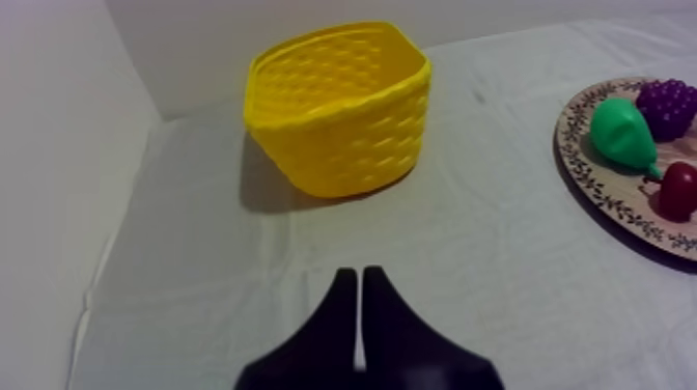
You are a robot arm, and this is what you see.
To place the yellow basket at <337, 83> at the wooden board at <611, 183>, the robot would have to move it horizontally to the right in the image.
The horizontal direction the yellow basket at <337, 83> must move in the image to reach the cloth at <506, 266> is right.
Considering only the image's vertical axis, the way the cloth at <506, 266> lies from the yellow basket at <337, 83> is down.
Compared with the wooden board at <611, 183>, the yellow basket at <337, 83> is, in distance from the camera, farther.
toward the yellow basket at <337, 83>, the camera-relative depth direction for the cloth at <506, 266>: farther
